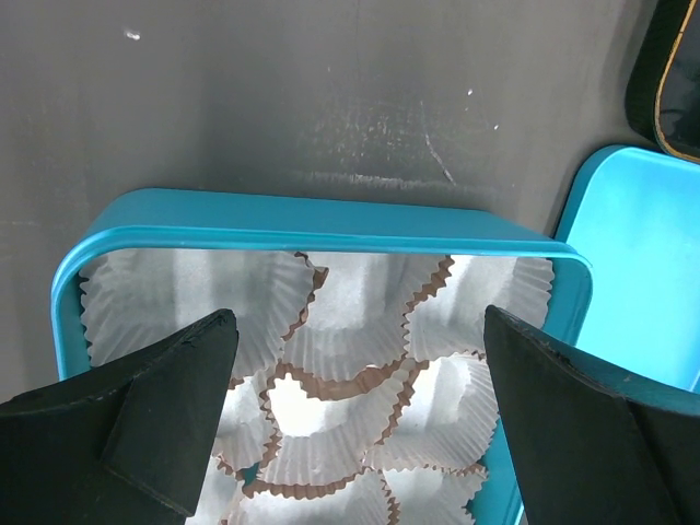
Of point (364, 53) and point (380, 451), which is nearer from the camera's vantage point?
point (364, 53)

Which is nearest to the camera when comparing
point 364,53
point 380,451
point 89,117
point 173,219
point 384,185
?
point 173,219

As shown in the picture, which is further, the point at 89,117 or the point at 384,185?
the point at 384,185

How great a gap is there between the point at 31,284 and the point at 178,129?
7.8 centimetres

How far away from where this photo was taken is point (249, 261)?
17.2 cm

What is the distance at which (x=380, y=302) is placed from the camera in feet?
0.657

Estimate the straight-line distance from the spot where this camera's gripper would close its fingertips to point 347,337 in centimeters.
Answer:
5.0

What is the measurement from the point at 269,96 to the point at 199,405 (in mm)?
109

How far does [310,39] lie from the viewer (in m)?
0.155

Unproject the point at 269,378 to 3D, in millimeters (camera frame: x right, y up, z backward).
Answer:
(-33, -45, -166)

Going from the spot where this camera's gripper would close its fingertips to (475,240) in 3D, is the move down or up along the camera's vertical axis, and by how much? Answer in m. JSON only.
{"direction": "up", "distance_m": 0.027}

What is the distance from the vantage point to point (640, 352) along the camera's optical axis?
28.6 cm

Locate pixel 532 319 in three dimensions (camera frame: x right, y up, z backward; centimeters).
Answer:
(8.2, -2.6, -19.8)

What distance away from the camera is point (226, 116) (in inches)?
6.11

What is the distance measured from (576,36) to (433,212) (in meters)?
0.105

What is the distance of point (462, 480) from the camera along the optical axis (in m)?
0.231

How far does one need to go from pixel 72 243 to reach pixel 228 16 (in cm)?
9.7

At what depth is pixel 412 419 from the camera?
232 mm

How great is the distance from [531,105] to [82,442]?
205 mm

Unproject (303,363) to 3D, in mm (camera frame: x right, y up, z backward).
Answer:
(-21, -41, -175)

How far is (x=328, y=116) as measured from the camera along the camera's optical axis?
0.548ft

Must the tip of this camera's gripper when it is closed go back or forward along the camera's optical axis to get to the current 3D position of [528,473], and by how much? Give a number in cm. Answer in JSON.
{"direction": "back", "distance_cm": 4.1}

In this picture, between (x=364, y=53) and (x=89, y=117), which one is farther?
(x=364, y=53)

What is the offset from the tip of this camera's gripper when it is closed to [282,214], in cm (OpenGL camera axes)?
(-2.5, 3.5, 0.6)

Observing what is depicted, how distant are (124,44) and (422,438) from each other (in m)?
0.222

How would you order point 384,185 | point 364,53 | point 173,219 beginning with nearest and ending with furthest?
point 173,219, point 364,53, point 384,185

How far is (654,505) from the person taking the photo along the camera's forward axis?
0.065 m
